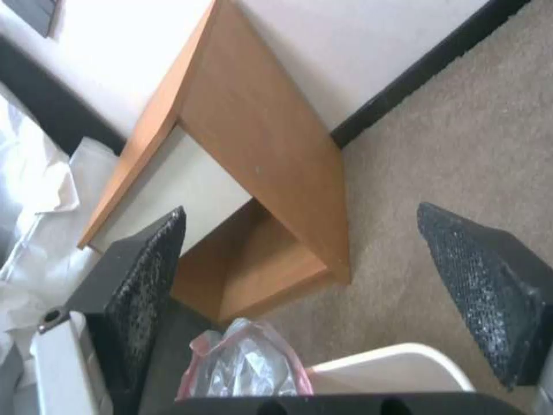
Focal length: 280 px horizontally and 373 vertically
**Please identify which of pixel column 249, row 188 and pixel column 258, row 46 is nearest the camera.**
Pixel column 249, row 188

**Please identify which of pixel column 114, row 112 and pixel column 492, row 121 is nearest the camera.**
Pixel column 492, row 121

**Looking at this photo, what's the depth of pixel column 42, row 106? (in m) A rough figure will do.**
0.73m

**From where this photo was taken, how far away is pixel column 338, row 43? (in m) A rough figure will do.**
0.65m

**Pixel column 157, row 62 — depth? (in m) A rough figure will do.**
0.69m

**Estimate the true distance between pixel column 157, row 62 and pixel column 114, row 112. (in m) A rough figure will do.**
0.20m

